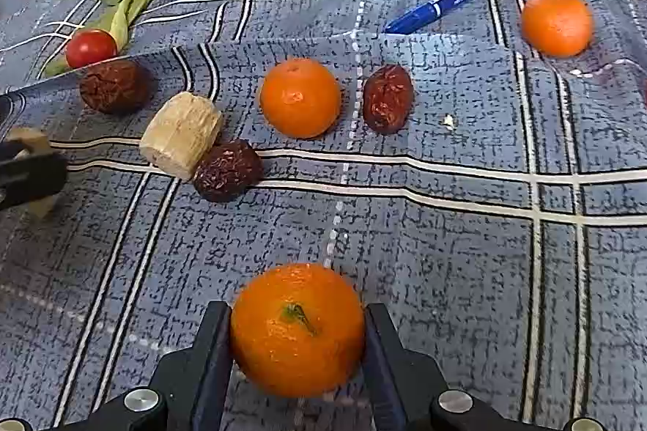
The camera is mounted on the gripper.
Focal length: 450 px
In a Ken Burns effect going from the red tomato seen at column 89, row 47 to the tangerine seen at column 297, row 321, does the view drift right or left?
right
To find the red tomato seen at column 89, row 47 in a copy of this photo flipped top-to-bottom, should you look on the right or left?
left
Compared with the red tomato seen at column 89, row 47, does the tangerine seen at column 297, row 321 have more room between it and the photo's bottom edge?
no
